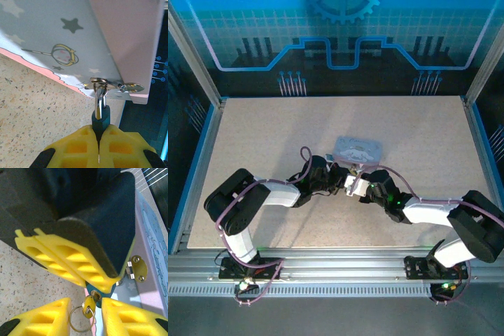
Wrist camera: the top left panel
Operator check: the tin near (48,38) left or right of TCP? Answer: left
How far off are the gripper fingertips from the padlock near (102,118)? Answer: 0.6 in
